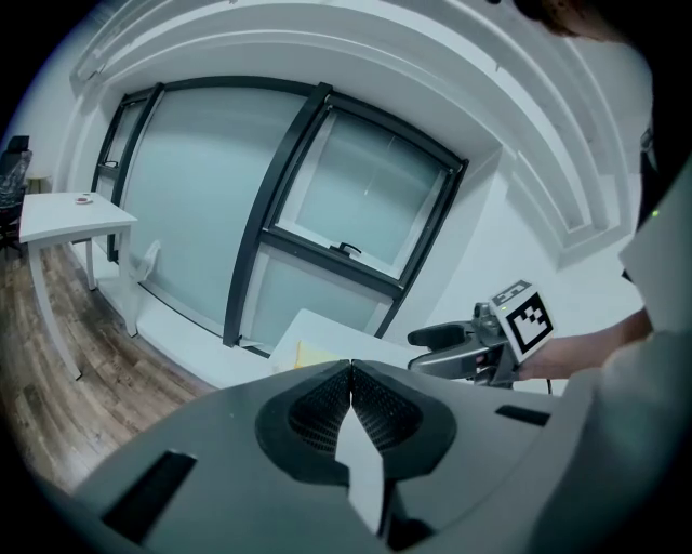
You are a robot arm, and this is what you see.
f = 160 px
Prompt: what is distance of the point at (464, 184) to the camera
(1) 1475 millimetres
(2) 1019 millimetres
(3) 486 millimetres
(4) 704 millimetres
Response: 4

Prompt: Depth estimate for the point at (305, 224), please.
(1) 422 millimetres
(2) 856 millimetres
Response: 2

Prompt: Tell me the distance from the viewpoint to the point at (295, 158).
(1) 699 millimetres
(2) 1059 millimetres
Response: 1

Prompt: How far away does the point at (314, 153) sit from the point where this was shot?
(1) 189 millimetres
(2) 375 millimetres
(3) 743 millimetres
Response: 3

Prompt: For this image, determine the depth of the point at (434, 185).
(1) 1231 millimetres
(2) 812 millimetres
(3) 1865 millimetres
Response: 2

Prompt: What's the depth of the point at (327, 137) in this frame?
(1) 3375 millimetres
(2) 1559 millimetres
(3) 721 millimetres
Response: 3

Prompt: Find the depth of the point at (331, 272).
(1) 428 millimetres
(2) 933 millimetres
Response: 2

